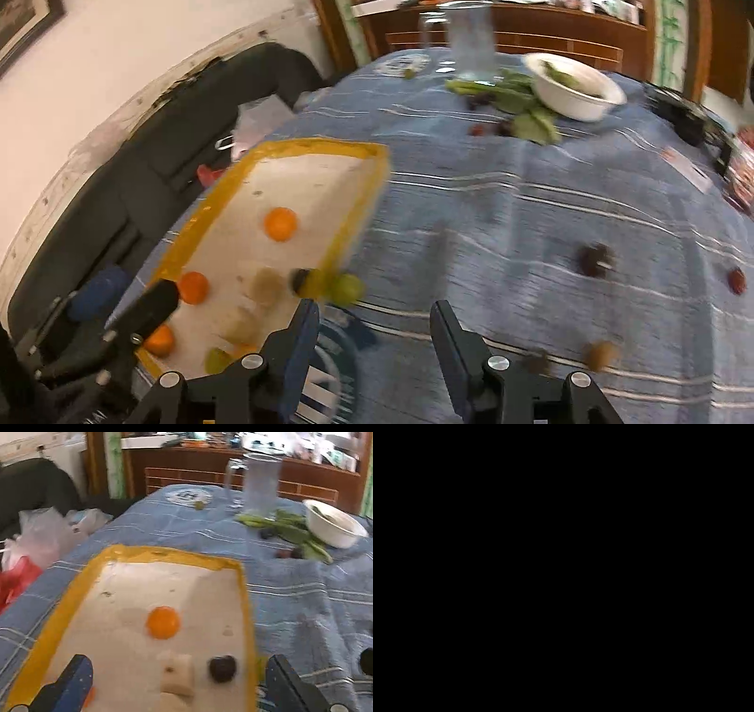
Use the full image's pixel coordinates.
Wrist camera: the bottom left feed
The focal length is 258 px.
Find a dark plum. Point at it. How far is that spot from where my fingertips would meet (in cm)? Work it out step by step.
Where the fingertips would meet: pixel (178, 654), depth ≈ 13.1 cm
Dark plum: pixel (222, 668), depth ≈ 22.1 cm
Ahead = object depth − fingertip depth = 22.1 − 13.1 = 9.0 cm
Right of the fingertips ≈ 3.9 cm
Down from the fingertips ≈ 3.8 cm
Total distance = √(ahead² + right² + down²) = √(9.0² + 3.9² + 3.8²) = 10.5 cm
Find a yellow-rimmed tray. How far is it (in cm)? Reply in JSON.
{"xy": [55, 623], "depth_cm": 23.7}
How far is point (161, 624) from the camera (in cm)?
26.5
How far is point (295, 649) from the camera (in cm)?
25.2
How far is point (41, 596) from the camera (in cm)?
31.7
